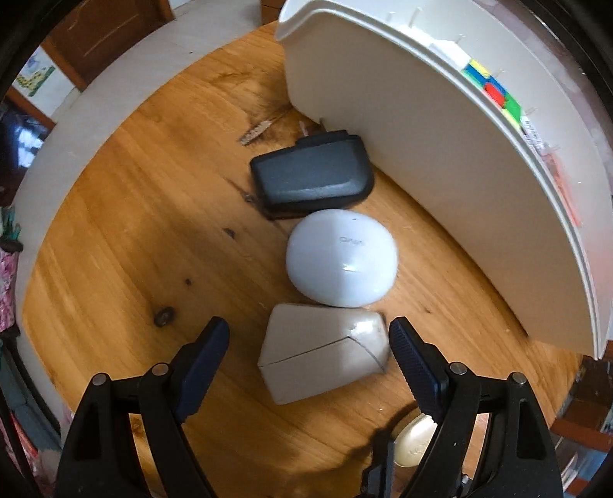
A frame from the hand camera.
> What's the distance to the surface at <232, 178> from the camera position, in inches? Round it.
Measured from the camera, the surface at <232, 178> is 5 in away.
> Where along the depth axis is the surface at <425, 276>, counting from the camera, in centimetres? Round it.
The estimated depth of the surface at <425, 276> from the camera is 13 cm.
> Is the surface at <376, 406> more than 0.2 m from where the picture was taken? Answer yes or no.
No
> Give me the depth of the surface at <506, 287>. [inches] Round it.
The camera sees the surface at <506, 287> at a depth of 4 in.
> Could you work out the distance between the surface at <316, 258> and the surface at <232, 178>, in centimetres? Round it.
The surface at <232, 178> lies at a distance from the surface at <316, 258> of about 7 cm.
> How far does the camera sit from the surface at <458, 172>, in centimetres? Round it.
Relative to the camera, the surface at <458, 172> sits at a depth of 7 cm.
